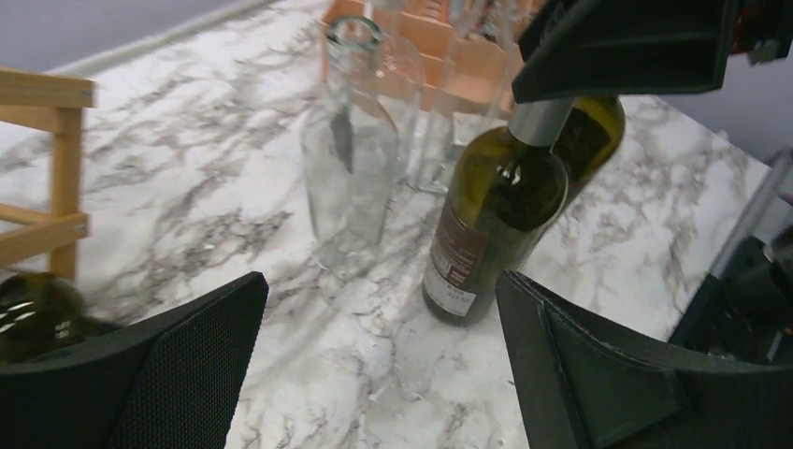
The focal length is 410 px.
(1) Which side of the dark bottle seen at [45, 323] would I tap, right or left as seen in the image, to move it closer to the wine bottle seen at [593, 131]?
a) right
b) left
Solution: b) left
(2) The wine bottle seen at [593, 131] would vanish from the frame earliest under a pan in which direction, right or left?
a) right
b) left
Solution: b) left
